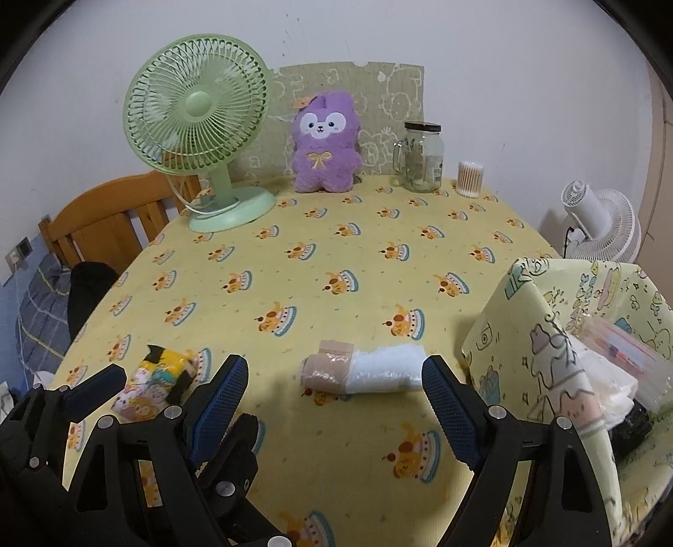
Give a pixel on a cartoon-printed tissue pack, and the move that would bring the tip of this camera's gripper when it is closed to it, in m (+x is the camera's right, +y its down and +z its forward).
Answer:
(155, 385), offset (-0.138, 0.037, 0.025)

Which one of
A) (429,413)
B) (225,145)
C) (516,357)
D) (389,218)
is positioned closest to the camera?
(516,357)

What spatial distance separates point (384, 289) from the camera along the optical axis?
0.853 ft

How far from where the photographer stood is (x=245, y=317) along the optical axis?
24.2 centimetres

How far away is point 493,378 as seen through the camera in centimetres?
13.1

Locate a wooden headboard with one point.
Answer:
(105, 214)

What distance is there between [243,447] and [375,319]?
165 mm

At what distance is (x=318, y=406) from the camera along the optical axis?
17.0 cm

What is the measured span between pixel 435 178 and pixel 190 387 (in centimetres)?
51.9

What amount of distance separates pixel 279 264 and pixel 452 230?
0.251 m

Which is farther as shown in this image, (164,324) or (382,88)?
(382,88)

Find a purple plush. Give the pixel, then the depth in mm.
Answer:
(326, 147), 434 mm

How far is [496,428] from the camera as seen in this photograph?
0.201ft

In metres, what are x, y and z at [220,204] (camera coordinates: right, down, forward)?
(-0.207, -0.155, 0.420)

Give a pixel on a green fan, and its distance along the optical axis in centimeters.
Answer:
[197,126], 25.5 centimeters

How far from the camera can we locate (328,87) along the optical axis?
1.432 ft

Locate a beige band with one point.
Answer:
[329,370]

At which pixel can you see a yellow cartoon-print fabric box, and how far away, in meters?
[525,336], 0.101 meters

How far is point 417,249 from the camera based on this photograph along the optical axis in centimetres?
31.4

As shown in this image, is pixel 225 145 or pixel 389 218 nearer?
pixel 225 145

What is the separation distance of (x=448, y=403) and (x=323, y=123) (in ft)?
1.645

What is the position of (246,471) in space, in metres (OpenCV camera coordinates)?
(-0.035, 0.071, 0.080)

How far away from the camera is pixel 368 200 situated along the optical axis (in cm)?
44.2
